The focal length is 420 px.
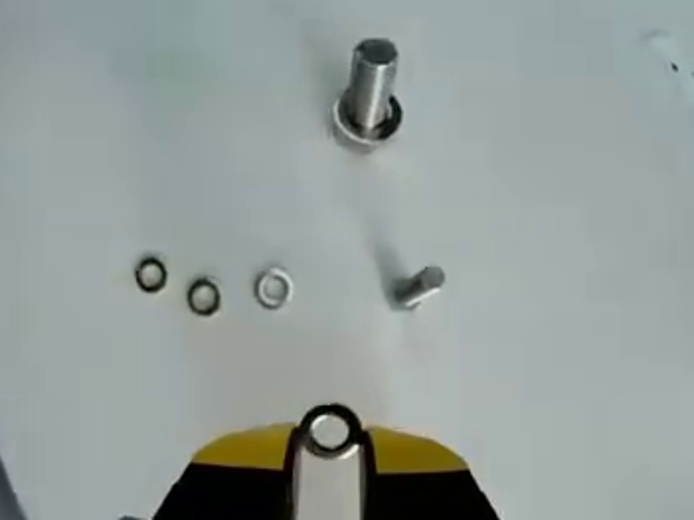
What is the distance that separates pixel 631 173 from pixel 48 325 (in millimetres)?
378

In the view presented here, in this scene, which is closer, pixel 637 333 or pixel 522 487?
pixel 522 487

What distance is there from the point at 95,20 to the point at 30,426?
11.31 inches

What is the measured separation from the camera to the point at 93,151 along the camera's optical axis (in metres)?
0.215

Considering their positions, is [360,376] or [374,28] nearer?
[360,376]

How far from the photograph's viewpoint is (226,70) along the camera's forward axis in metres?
0.230

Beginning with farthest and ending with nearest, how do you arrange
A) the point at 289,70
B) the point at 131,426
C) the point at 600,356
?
the point at 289,70, the point at 600,356, the point at 131,426

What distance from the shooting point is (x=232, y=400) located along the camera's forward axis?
192 millimetres

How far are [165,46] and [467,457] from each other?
1.004 feet

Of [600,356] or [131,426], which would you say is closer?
[131,426]

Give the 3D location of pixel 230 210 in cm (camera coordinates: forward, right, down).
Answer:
(21.2, -6.1, -2.6)

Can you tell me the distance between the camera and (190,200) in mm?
212

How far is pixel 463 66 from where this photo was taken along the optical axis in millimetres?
240

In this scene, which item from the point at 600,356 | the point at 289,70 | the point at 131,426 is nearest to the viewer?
the point at 131,426

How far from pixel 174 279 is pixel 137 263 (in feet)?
0.079

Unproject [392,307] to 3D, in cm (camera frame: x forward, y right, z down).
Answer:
(20.6, 2.3, 2.3)

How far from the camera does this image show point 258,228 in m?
0.211

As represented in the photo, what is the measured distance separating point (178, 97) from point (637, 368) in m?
0.325

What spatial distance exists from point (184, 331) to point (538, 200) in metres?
0.206

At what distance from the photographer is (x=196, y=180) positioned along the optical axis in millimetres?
214

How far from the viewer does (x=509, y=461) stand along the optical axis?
19.3 cm

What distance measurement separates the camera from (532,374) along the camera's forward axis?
20.3cm

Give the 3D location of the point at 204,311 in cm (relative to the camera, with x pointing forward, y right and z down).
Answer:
(20.0, -7.1, 2.6)
